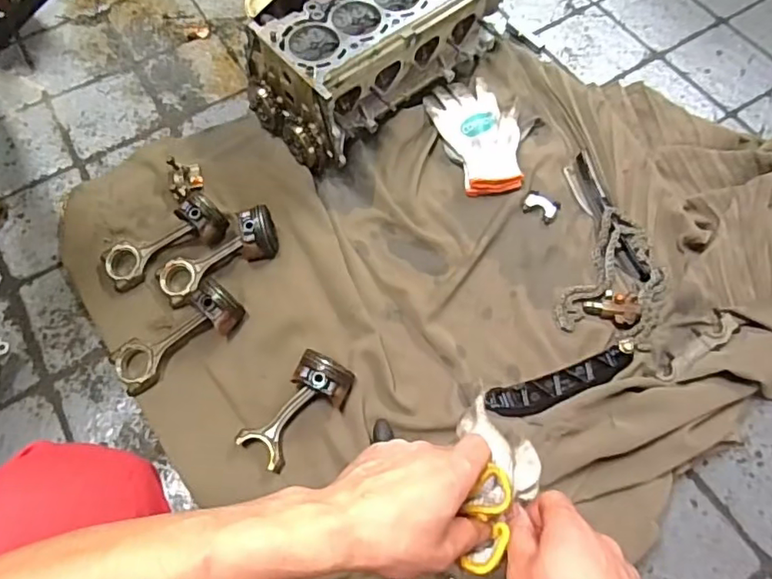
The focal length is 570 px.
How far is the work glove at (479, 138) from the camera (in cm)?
89.0
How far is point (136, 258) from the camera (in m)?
0.778
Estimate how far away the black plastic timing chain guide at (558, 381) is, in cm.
72.6
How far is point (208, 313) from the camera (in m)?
0.718
